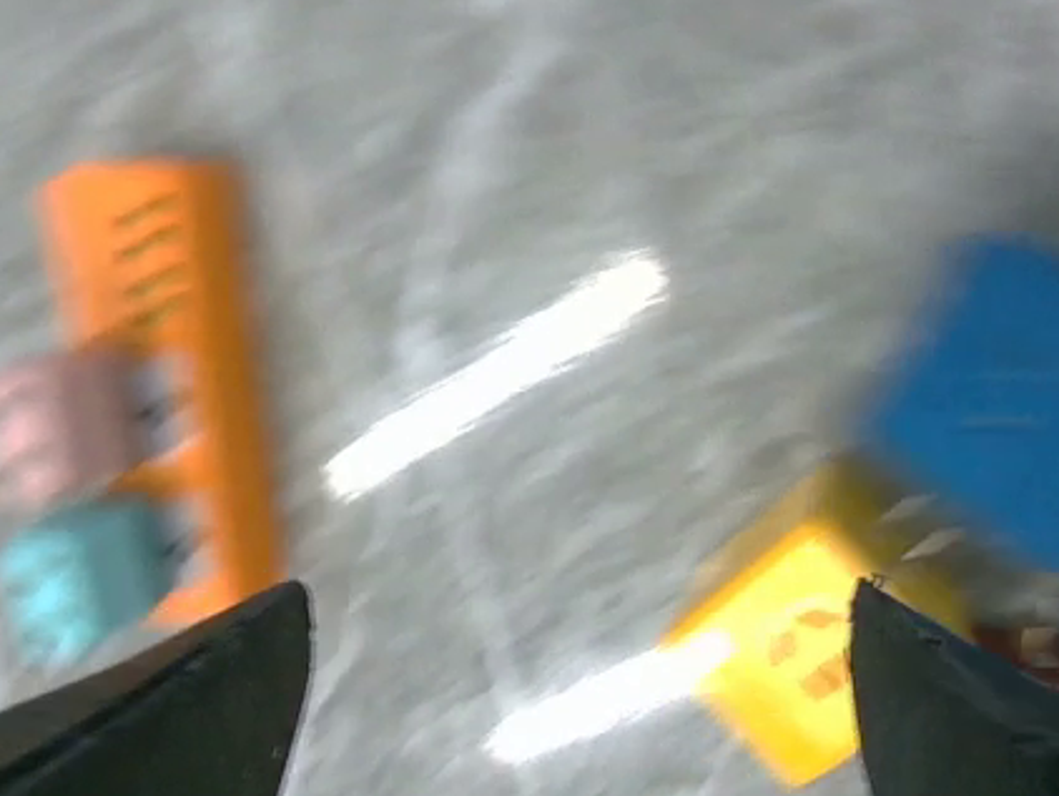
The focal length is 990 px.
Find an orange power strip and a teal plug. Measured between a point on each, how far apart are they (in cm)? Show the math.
Orange power strip: at (164, 267), depth ≈ 31.6 cm
Teal plug: at (76, 581), depth ≈ 30.7 cm
Gap across the image ≈ 10.3 cm
Depth gap = 31.6 - 30.7 = 0.9 cm
Straight-line distance = sqrt(gap across the image^2 + depth gap^2) = sqrt(10.3^2 + 0.9^2) = 10.3 cm
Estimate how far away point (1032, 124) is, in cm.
26.0
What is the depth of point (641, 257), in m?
0.30
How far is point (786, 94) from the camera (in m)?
0.28
